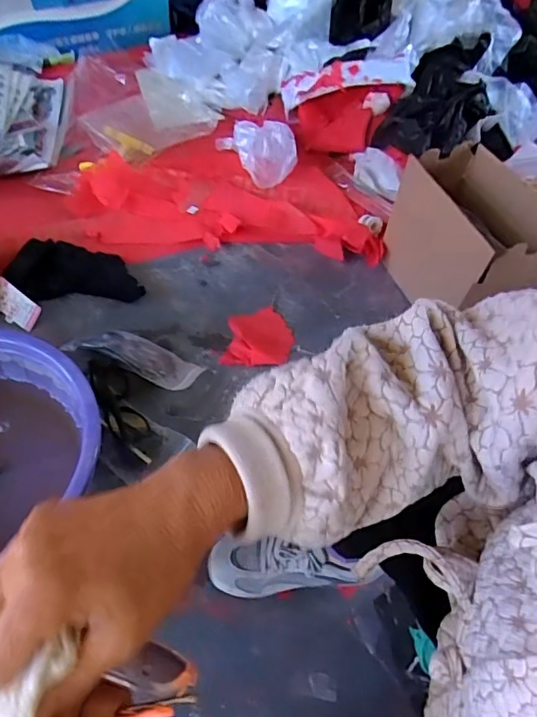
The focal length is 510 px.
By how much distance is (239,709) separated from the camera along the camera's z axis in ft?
2.002

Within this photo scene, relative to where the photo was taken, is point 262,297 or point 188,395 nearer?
point 188,395

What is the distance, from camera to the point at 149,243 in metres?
0.811

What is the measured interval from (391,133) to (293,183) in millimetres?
191

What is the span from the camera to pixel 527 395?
0.241m

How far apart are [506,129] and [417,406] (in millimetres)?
893

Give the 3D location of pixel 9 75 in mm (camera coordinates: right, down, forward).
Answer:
(-493, -532, 988)

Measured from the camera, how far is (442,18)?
42.72 inches

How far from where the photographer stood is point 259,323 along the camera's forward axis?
719 millimetres

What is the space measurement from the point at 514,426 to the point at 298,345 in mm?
474

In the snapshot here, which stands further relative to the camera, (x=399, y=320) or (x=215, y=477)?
(x=399, y=320)

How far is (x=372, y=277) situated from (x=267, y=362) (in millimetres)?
236

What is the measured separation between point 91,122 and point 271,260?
0.422 meters

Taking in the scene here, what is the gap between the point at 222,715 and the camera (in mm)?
604

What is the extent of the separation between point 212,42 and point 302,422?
3.403 ft

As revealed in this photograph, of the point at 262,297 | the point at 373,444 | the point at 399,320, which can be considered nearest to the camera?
the point at 373,444

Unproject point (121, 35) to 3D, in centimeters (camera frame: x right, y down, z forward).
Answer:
(-30.4, -66.1, 108.4)

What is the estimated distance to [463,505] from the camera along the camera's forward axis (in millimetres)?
352

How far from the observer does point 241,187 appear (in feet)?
2.887

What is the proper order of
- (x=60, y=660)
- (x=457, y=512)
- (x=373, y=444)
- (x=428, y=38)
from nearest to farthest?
(x=60, y=660), (x=373, y=444), (x=457, y=512), (x=428, y=38)

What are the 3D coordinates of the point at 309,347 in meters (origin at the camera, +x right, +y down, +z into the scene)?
(0.056, -0.012, 0.716)

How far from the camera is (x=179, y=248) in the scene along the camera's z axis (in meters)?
0.811
